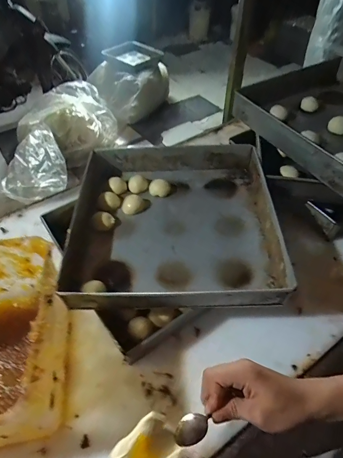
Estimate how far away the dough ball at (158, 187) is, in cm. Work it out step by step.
Opposite edges: (148, 188), (171, 188)
True size ≈ 5.7 cm
Apparent size = 171 − 148 = 23 px
Focal length ≈ 310 px
Depth = focal length × true size / apparent size = 310 × 5.7 / 23 = 76.8 cm
